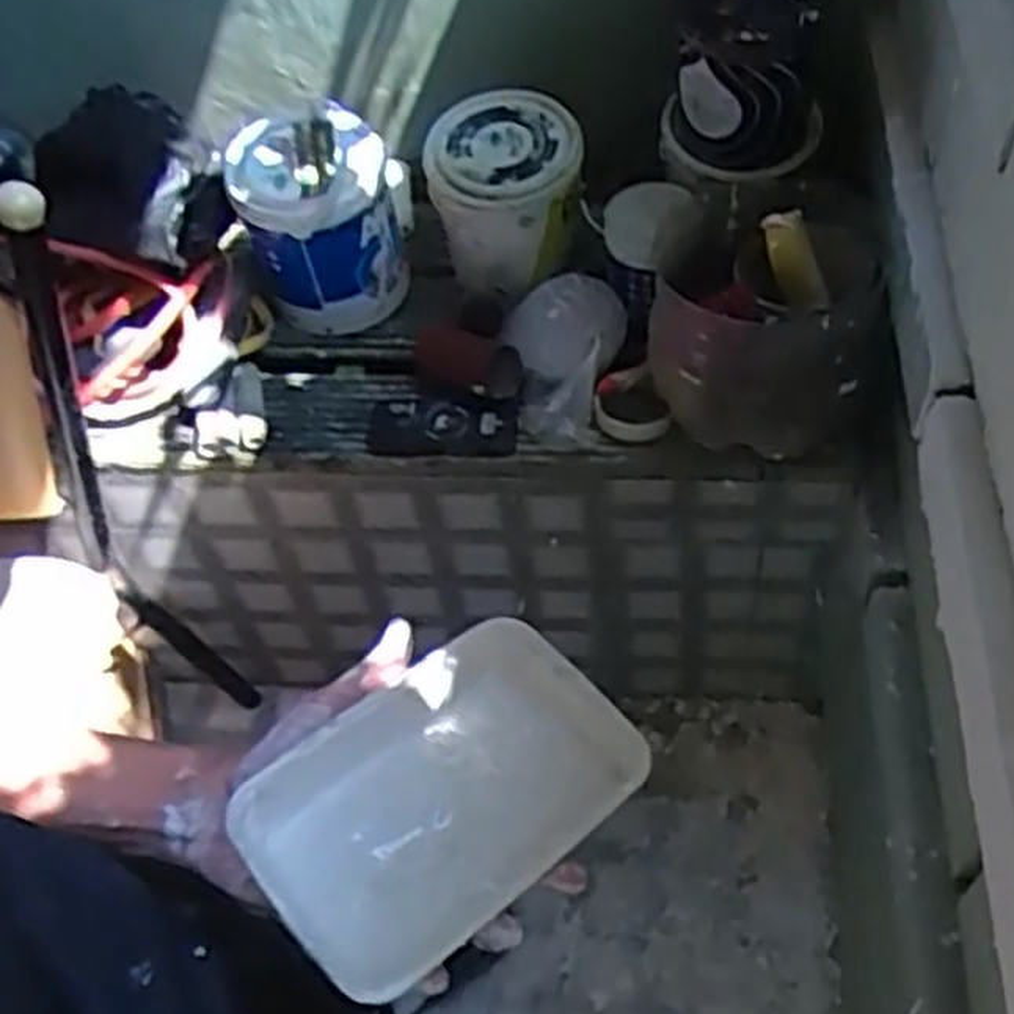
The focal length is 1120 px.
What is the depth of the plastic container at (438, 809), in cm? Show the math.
Edges: (283, 925), (585, 676)
True size ≈ 17.6 cm
Apparent size = √((585 − 283)² + (925 − 676)²) = 391 px
Distance = focal length × true size / apparent size = 1120 × 17.6 / 391 = 50.4 cm
